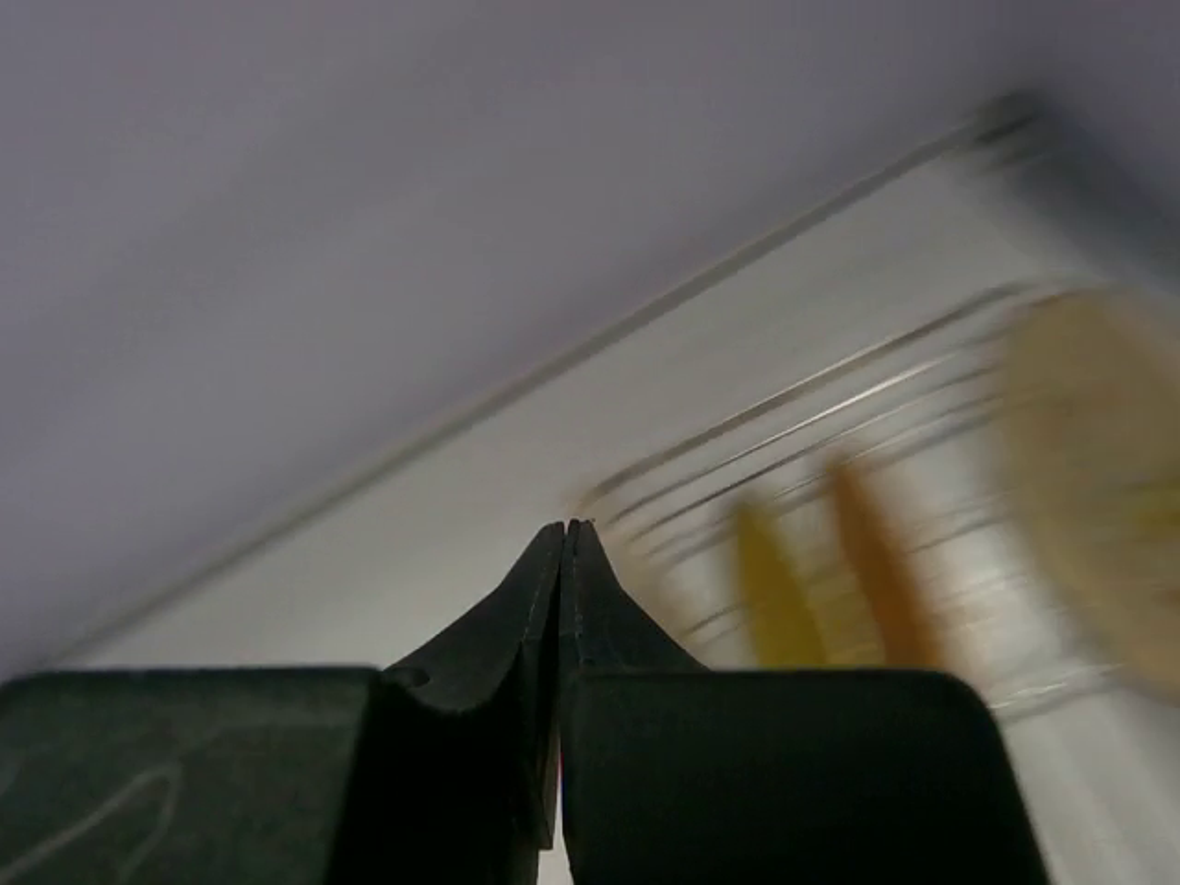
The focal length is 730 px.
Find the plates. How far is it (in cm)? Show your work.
Location: (878, 565)
Edges: (856, 577), (907, 557)
Size in pixels = sqrt((907 - 856)^2 + (577 - 557)^2) = 55 px
Physical size ≈ 3.4 cm
Distance = focal length * physical size / size in pixels = 730 * 3.4 / 55 = 45.1 cm
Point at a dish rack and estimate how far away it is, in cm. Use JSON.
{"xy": [828, 434], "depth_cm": 51.9}
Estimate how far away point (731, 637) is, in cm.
49.0
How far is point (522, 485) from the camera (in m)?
0.62
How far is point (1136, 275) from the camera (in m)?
0.47
